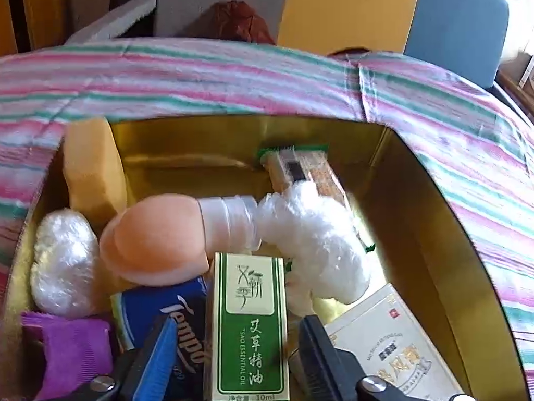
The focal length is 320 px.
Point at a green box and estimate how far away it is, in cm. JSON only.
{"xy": [245, 375], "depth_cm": 11.2}
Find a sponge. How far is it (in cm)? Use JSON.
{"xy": [94, 175], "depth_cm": 17.3}
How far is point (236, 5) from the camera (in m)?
0.73
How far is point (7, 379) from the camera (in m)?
0.11
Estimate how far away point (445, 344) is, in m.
0.18
